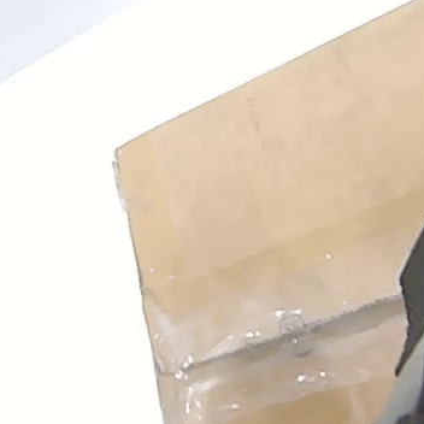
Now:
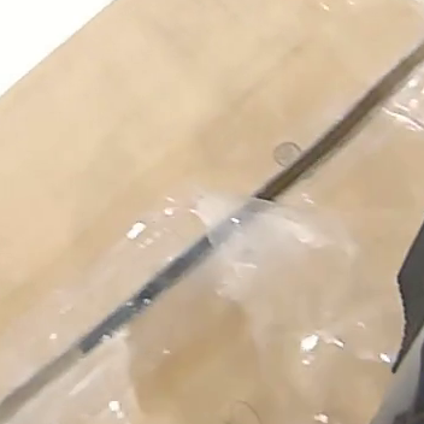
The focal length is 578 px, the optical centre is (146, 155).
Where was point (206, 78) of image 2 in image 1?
out of view
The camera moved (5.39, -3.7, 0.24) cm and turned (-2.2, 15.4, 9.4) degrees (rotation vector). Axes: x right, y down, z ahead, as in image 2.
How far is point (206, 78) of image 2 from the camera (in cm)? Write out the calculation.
Same point in image 1: out of view, so can't triangulate
Depth by eye ≈ 23.9 cm
